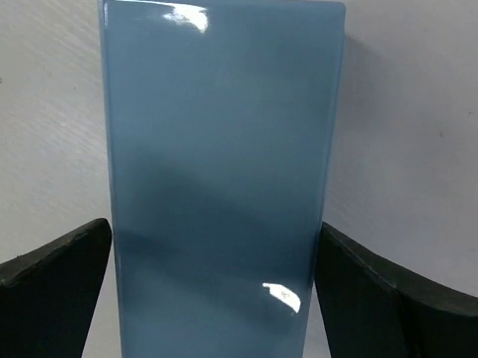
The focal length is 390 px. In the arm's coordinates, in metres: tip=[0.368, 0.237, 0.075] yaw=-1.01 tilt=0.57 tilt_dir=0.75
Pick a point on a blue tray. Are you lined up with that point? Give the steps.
Blue tray: at (221, 84)
Going straight down, the gripper lands at: (207, 229)
Error right in the picture ≈ 0.008 m
Error up in the picture ≈ 0.055 m
Picture right, in the arm's axes = (cos(yaw), sin(yaw)) = (cos(-1.01), sin(-1.01)) = (0.532, -0.847)
Picture up, in the arm's axes = (-sin(yaw), cos(yaw)) = (0.847, 0.532)
Move = error right × picture right + error up × picture up = 0.008 × (0.532, -0.847) + 0.055 × (0.847, 0.532) = (0.051, 0.022) m
Goal = tip + move = (0.368, 0.237) + (0.051, 0.022) = (0.419, 0.259) m
Length of the move = √(0.051² + 0.022²) = 0.056 m
Lined up (within 0.02 m)? 0.056 ≥ 0.02, so no
